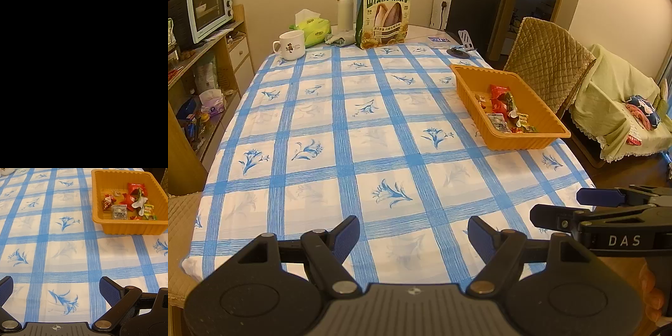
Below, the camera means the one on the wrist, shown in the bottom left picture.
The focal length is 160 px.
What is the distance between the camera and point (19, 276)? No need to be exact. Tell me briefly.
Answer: That's 328 millimetres.
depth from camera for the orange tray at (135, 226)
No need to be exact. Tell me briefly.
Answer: 353 millimetres from the camera.
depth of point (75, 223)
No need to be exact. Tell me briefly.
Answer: 423 millimetres, roughly.
